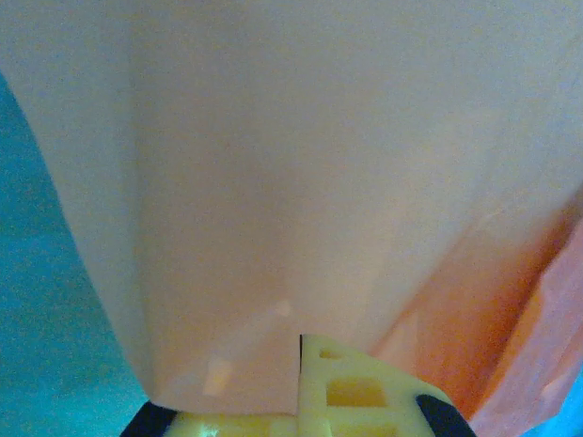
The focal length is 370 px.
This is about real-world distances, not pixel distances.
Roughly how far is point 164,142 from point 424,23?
8.8cm

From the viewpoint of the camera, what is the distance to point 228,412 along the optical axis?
61 millimetres

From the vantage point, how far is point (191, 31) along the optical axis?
0.256 feet

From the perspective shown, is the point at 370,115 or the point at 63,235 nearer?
the point at 63,235

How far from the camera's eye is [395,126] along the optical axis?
4.84 inches

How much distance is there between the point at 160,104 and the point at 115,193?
21 mm

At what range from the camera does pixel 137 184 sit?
0.267 ft

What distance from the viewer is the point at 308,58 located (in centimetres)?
9.7

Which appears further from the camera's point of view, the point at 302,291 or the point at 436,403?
the point at 302,291

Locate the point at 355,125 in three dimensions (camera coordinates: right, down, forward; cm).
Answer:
(2.0, -2.9, 11.3)

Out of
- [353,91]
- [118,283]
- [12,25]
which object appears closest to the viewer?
[12,25]

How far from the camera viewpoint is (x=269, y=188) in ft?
0.339

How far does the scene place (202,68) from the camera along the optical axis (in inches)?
3.26

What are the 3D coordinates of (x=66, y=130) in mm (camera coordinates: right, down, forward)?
(-42, -17, 69)

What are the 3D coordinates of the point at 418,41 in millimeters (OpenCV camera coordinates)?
(40, -56, 115)

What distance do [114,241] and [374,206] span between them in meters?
0.085

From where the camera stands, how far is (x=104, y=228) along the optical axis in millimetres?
77

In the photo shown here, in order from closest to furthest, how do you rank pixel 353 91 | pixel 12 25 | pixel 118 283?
pixel 12 25 → pixel 118 283 → pixel 353 91

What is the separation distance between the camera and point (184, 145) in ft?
0.282

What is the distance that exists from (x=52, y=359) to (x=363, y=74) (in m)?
0.106

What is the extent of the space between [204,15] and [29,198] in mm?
50
